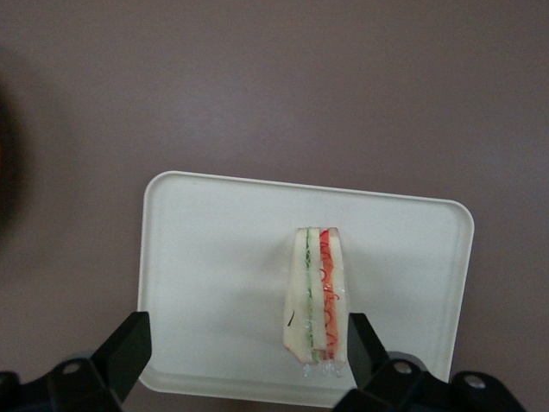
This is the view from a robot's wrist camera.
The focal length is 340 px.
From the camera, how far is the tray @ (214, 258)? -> Approx. 15.4 in.
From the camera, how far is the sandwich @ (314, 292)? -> Approx. 13.7 in.
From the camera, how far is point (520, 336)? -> Approx. 15.7 in.
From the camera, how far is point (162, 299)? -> Approx. 15.6 in.
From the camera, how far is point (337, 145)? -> Approx. 15.0 in.
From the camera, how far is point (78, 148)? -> Approx. 15.1 in.
